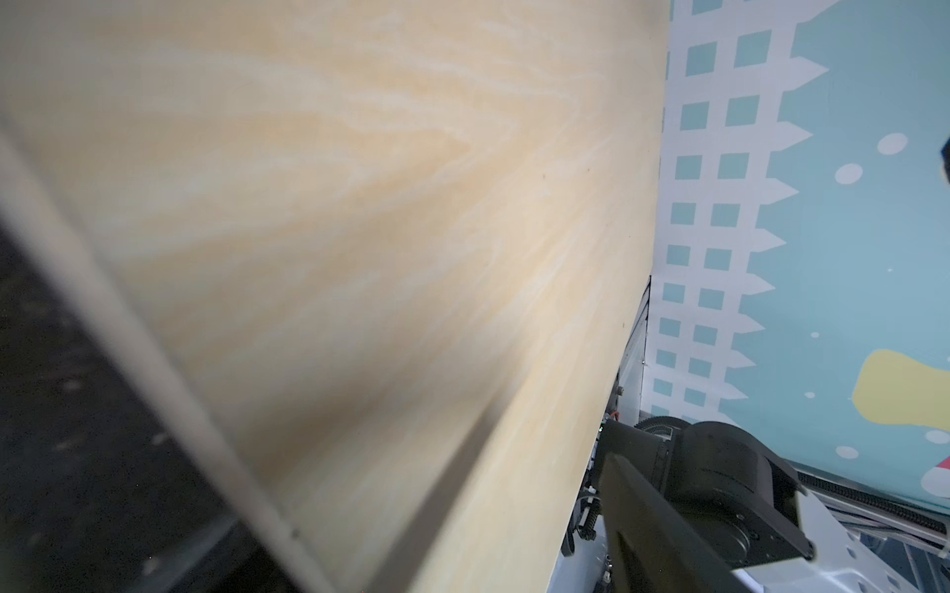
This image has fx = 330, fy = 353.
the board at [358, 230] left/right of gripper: Left
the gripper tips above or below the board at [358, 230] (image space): Below
